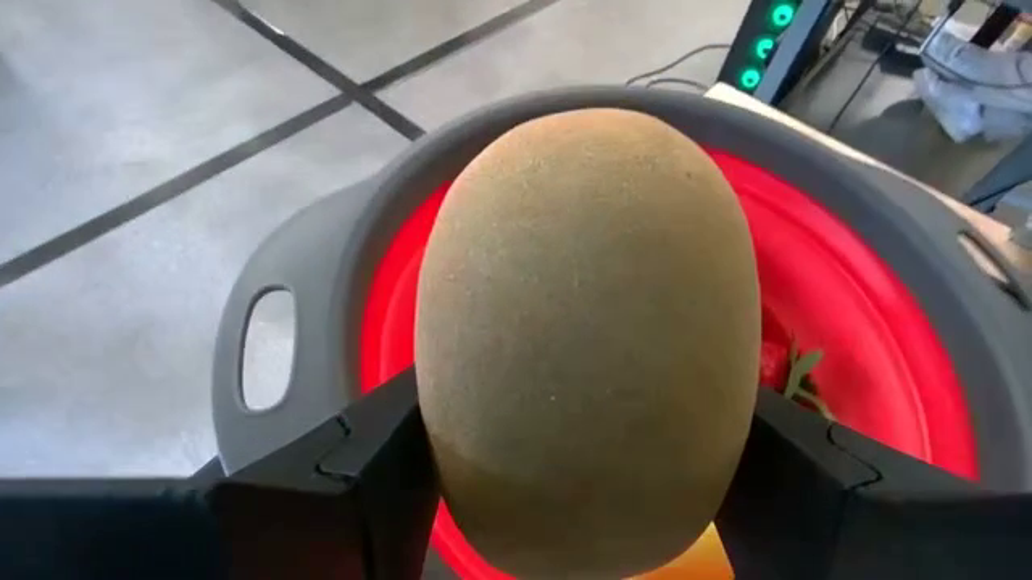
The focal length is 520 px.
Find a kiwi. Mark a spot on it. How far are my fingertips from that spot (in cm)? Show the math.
Where the fingertips would meet: at (567, 385), depth ≈ 11.0 cm
Kiwi: at (589, 298), depth ≈ 5.8 cm
Forward = object depth − fingertip depth = 5.8 − 11.0 = -5.2 cm
Right of the fingertips ≈ -0.2 cm
Down from the fingertips ≈ -1.9 cm
Straight-line distance = √(forward² + right² + down²) = √((-5.2)² + (-0.2)² + (-1.9)²) = 5.5 cm
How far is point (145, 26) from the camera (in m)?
1.929
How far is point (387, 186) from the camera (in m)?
0.161
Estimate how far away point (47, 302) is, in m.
1.258
